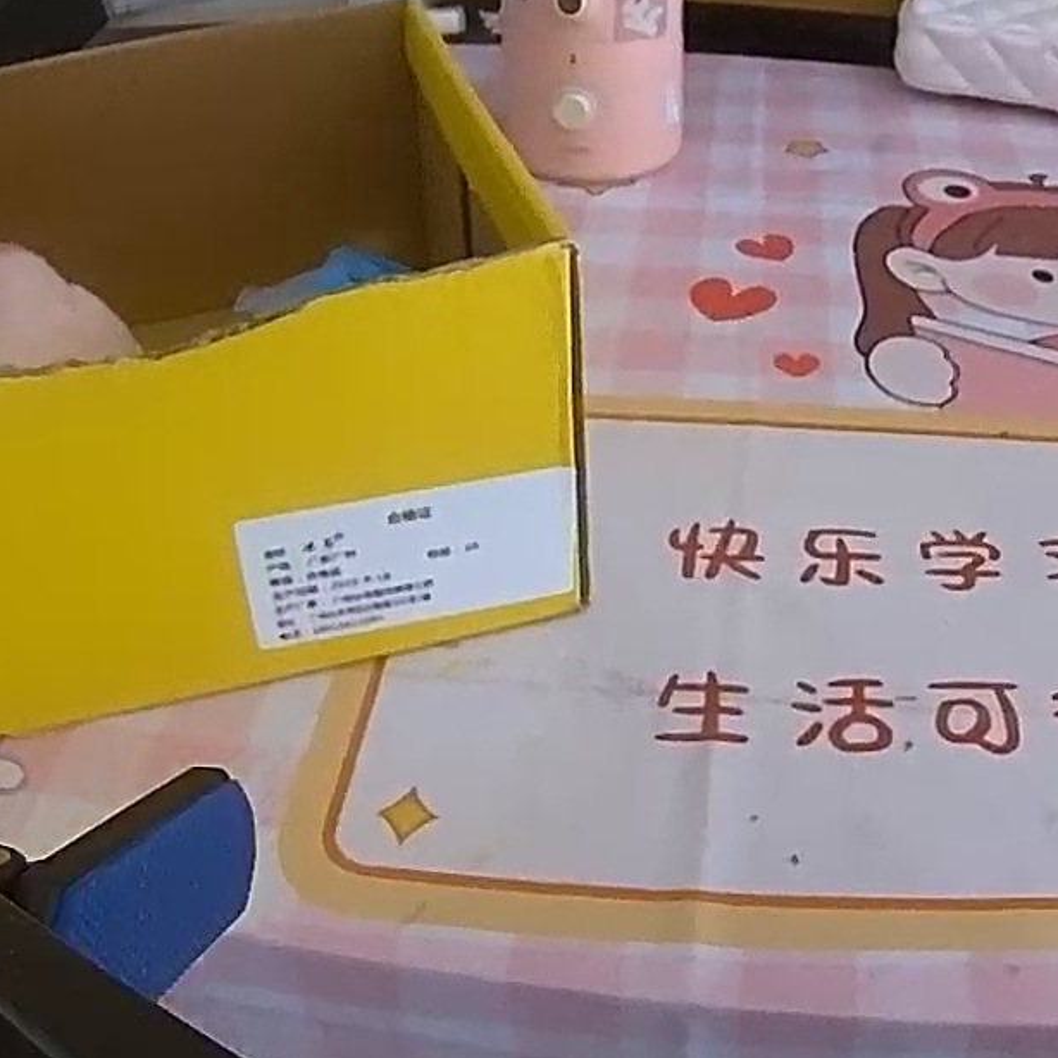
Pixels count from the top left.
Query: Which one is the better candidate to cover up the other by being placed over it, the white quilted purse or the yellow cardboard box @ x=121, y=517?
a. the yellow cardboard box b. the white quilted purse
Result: a
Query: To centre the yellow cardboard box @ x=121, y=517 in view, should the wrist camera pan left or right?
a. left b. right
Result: a
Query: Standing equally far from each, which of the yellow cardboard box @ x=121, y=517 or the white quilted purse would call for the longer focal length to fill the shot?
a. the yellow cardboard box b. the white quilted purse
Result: b
